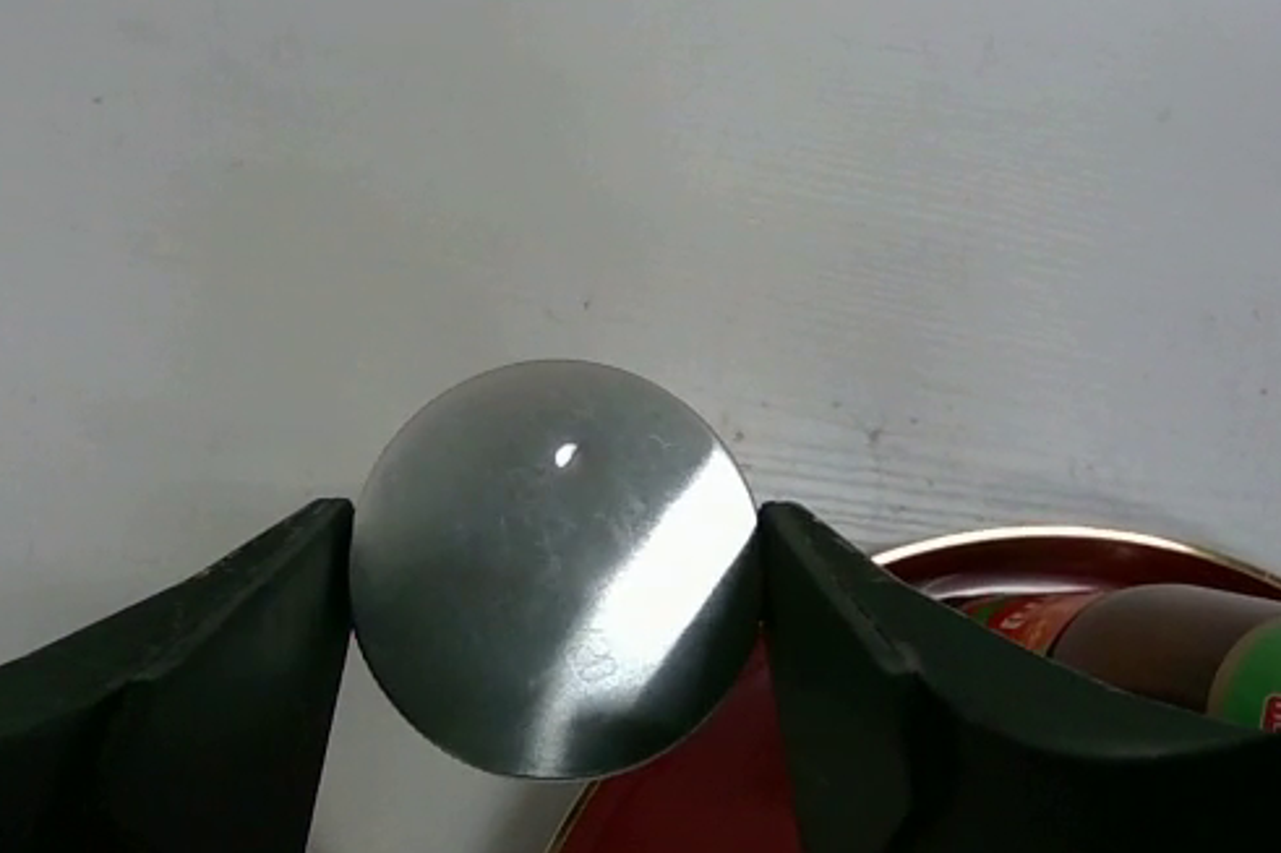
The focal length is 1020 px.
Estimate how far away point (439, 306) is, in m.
0.30
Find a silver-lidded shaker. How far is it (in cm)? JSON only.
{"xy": [551, 603], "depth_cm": 13.1}
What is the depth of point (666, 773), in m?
0.27
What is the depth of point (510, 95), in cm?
31.1
